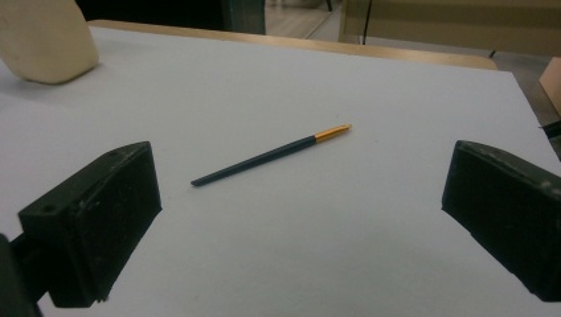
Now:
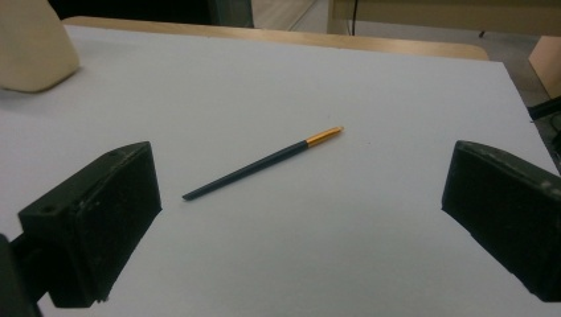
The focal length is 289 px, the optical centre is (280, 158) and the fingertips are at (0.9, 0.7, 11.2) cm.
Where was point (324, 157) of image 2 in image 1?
[331, 153]
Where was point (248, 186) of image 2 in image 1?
[255, 176]
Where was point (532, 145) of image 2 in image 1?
[540, 150]
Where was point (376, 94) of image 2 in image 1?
[384, 96]
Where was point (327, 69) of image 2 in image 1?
[337, 72]
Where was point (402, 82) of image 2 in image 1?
[411, 87]
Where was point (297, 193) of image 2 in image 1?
[303, 184]
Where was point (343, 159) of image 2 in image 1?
[350, 154]
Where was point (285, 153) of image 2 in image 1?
[293, 147]
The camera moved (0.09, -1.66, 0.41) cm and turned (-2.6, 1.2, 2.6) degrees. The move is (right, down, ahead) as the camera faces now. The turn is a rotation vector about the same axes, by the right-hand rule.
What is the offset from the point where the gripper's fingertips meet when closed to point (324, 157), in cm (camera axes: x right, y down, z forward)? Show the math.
In image 1: (331, 153)
Lens distortion: small
With the camera's turn undone = (331, 153) rotated by (2.6, -1.2, -2.6) degrees = (324, 138)
Parallax in y = 138 - 157 = -19 px
Pixels from centre = 138 - 158 = -20 px
Depth = (focal length × move down - pixels from centre × move ahead) / parallax = (289 × (-1.66) - (-20) × 0.41) / (-19) = (-479.74 - (-8.2)) / (-19) = -471.54 / (-19) = 24.8 cm
Right of the camera ≈ 3.9 cm
Down from the camera ≈ 0.0 cm
From the fingertips = (right, down, depth) - fingertips = (3.9, 0.0, 24.8) - (0.9, 0.7, 11.2) = (3.0, -0.7, 13.6) cm
Between the fingers? no
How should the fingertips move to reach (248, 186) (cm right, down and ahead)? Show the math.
In image 1: (255, 176)
Lens distortion: small
With the camera's turn undone = (255, 176) rotated by (2.6, -1.2, -2.6) degrees = (249, 164)
Parallax in y = 164 - 186 = -22 px
Pixels from centre = 164 - 158 = 6 px
Depth = (focal length × move down - pixels from centre × move ahead) / parallax = (289 × (-1.66) - 6 × 0.41) / (-22) = (-479.74 - 2.46) / (-22) = -482.2 / (-22) = 21.9 cm
Right of the camera = (x - centre x) × depth / focal length = (248 - 280) × 21.9 / 289 = -2.4 cm
Down from the camera = (y - centre y) × depth / focal length = (186 - 158) × 21.9 / 289 = 2.1 cm
From the fingertips = (right, down, depth) - fingertips = (-2.4, 2.1, 21.9) - (0.9, 0.7, 11.2) = (-3.3, 1.4, 10.7) cm
Between the fingers? no
